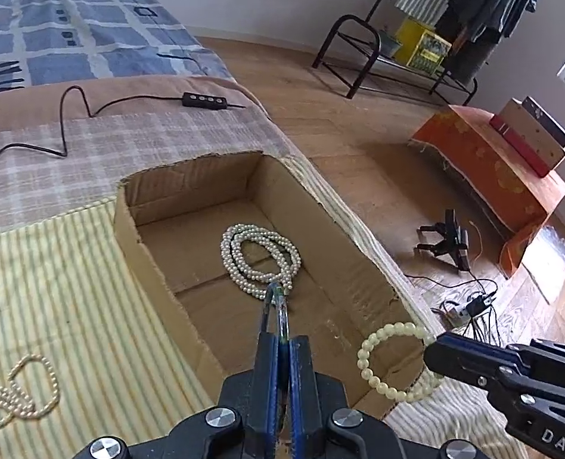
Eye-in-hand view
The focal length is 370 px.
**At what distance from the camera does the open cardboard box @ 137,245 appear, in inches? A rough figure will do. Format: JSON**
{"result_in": 10}

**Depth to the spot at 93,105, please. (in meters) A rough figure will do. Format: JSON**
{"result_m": 0.42}

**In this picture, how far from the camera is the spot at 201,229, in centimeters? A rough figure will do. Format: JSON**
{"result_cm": 35}

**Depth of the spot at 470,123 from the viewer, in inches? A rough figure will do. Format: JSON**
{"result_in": 57}

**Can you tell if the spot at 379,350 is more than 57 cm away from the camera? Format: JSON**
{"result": false}

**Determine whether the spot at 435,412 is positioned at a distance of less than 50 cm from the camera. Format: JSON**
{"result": true}

